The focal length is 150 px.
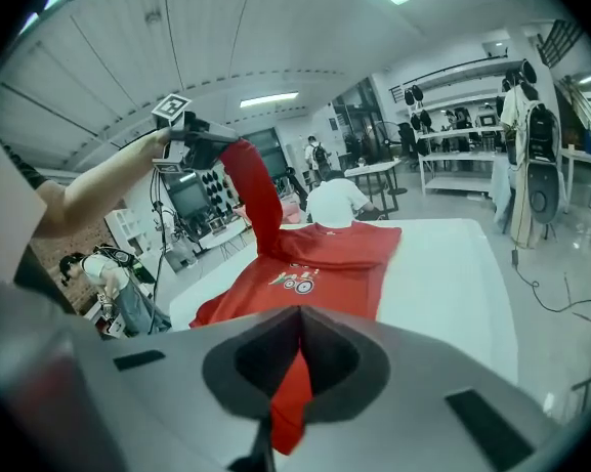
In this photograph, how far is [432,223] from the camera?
1.090 ft

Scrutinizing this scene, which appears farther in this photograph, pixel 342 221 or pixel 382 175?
pixel 382 175

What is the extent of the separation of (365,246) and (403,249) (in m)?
0.089

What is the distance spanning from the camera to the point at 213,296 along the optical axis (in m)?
0.415

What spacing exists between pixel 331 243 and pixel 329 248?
0.027m

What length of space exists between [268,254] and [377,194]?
329.3cm

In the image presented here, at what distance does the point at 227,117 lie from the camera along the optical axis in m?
2.993

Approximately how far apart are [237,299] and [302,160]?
171.37 inches

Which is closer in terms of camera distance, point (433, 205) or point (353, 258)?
point (353, 258)

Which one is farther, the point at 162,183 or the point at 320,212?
the point at 162,183

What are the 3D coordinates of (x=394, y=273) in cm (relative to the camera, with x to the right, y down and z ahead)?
(18.9, 7.4, 26.0)

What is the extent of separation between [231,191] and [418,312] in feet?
15.308

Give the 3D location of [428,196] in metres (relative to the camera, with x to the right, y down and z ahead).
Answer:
(2.293, -0.676, 2.107)

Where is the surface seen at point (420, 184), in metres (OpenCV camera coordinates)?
(2.647, -1.073, 2.628)

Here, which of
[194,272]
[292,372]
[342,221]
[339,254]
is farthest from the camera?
[194,272]

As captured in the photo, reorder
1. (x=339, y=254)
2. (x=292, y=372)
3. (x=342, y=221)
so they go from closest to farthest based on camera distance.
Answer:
(x=292, y=372), (x=339, y=254), (x=342, y=221)

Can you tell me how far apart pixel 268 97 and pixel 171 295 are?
398.3 centimetres

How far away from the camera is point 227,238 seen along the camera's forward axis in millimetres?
1552

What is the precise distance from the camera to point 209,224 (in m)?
3.856

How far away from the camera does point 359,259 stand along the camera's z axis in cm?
32.1

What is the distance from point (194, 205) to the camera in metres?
3.786

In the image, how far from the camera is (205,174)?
3.760 meters

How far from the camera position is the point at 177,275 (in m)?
3.015
